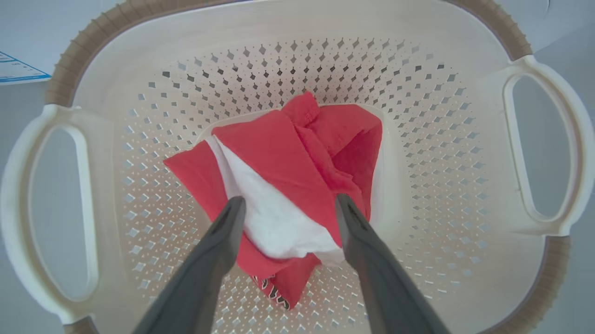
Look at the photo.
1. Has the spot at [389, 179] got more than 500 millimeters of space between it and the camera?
No
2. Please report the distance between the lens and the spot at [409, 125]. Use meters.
Approximately 0.20 meters
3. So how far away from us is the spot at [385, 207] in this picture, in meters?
Approximately 0.23 meters
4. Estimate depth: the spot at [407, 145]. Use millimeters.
Approximately 210 millimeters
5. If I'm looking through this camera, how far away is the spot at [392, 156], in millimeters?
Approximately 226 millimeters
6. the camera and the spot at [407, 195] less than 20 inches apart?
Yes
